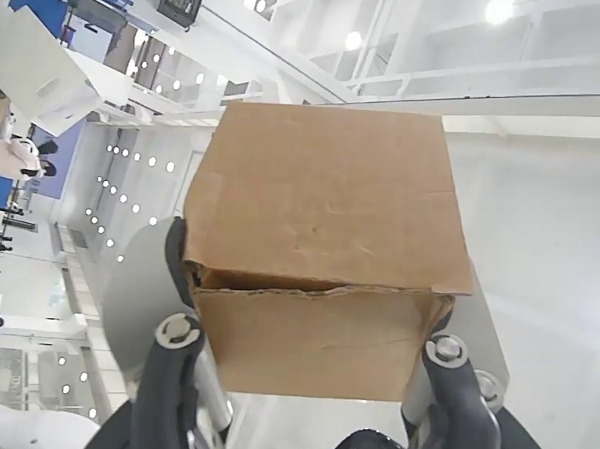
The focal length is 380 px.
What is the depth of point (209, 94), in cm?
803.9
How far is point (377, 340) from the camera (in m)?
0.104
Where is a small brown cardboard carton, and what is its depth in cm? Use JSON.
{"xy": [328, 258], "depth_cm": 9.3}
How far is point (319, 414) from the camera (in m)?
5.535
